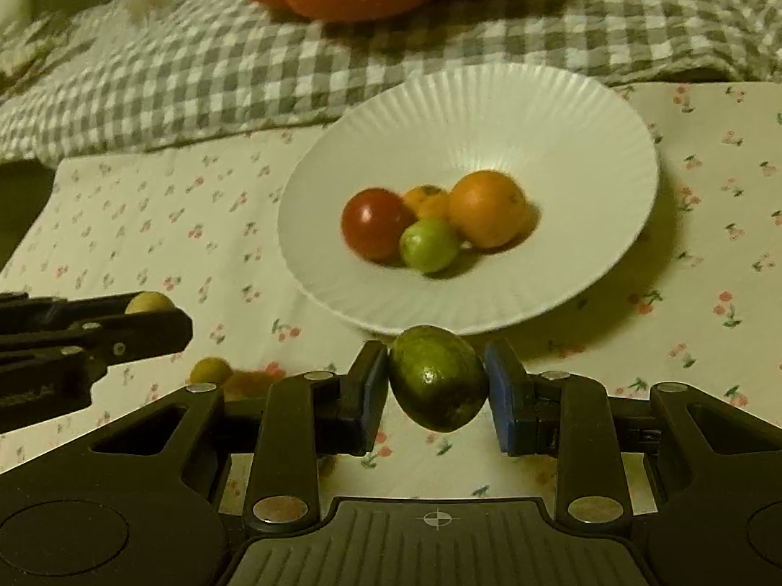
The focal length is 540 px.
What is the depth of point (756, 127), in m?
0.302
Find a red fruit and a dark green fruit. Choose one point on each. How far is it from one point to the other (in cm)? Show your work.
Red fruit: pixel (376, 214), depth: about 27.3 cm
Dark green fruit: pixel (436, 371), depth: about 12.4 cm
Difference in the image plane: about 5.1 cm
Depth difference = 27.3 - 12.4 = 14.9 cm
Distance = sqrt(difference in the image plane^2 + depth difference^2) = sqrt(5.1^2 + 14.9^2) = 15.7 cm
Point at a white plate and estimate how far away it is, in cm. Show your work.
Location: (572, 143)
Edge pixels: (280, 250), (654, 150)
Span in the image = sqrt((654 - 280)^2 + (250 - 150)^2) = 387 px
Actual span: about 20.6 cm
Distance = focal length * actual span / span in the image = 540 * 20.6 / 387 = 28.7 cm
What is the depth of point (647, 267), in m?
0.265
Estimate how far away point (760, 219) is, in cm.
26.5
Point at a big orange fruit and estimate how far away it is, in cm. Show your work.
Location: (488, 208)
Edge pixels: (460, 179), (516, 235)
Span in the image = sqrt((516 - 460)^2 + (235 - 179)^2) = 79 px
Actual span: about 4.1 cm
Distance = focal length * actual span / span in the image = 540 * 4.1 / 79 = 28.0 cm
